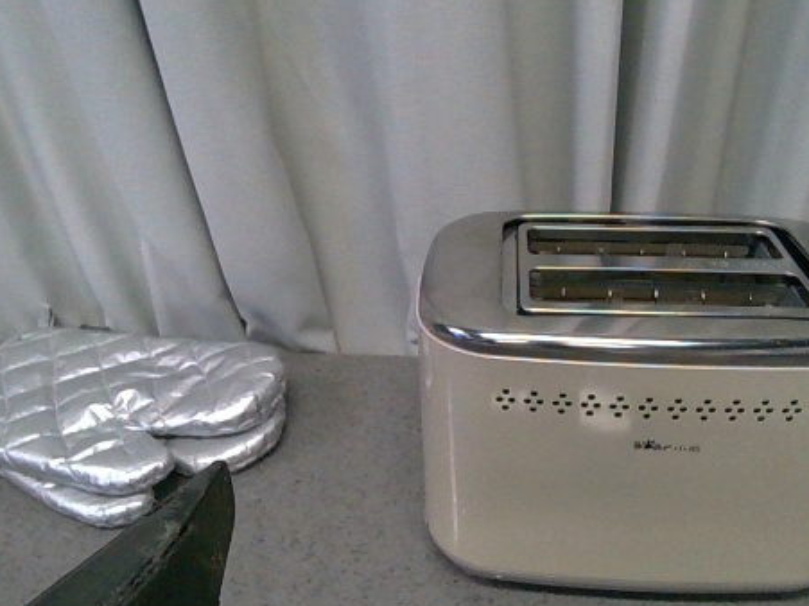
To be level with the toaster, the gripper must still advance 19 cm.
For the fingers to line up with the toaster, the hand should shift 8 cm to the right.
